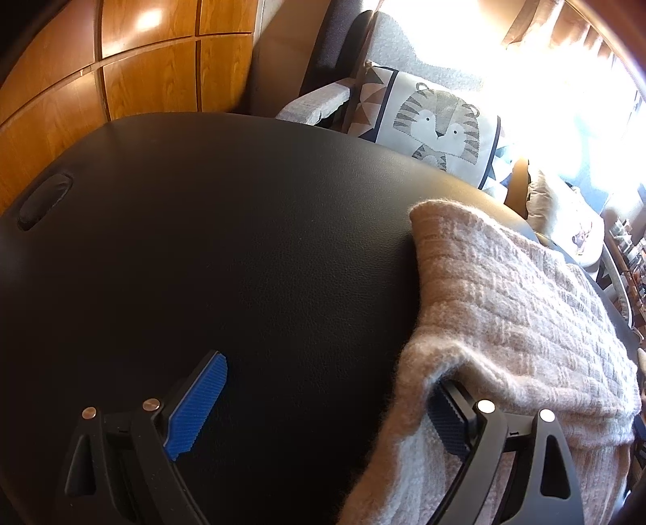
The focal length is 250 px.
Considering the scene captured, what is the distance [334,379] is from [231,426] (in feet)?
0.181

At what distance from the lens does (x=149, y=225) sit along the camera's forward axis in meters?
0.154

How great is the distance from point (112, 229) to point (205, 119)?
0.239m

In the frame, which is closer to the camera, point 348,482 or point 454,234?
point 348,482

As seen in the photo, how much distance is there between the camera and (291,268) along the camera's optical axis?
5.85 inches

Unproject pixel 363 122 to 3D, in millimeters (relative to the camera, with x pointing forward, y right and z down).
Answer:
(565, 123, -434)

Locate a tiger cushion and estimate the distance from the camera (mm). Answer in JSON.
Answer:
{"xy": [436, 120], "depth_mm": 501}

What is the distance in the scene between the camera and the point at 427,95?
47.7cm

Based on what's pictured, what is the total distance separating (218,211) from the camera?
170 millimetres

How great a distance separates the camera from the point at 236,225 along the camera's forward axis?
0.163 m

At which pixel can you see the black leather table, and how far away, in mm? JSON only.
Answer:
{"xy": [226, 242], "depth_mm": 154}

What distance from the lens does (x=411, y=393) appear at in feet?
0.278

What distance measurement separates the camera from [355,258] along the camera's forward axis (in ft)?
0.527

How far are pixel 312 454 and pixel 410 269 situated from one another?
0.130 meters

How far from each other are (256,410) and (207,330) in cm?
4.8

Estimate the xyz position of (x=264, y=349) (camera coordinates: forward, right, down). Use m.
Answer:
(0.119, -0.027, 0.033)

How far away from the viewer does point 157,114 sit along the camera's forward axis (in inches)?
11.98

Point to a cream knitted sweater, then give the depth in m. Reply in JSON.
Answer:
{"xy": [504, 306], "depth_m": 0.109}

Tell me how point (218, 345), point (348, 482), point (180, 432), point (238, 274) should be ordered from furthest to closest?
point (238, 274) → point (218, 345) → point (348, 482) → point (180, 432)

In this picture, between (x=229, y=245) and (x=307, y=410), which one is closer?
(x=307, y=410)
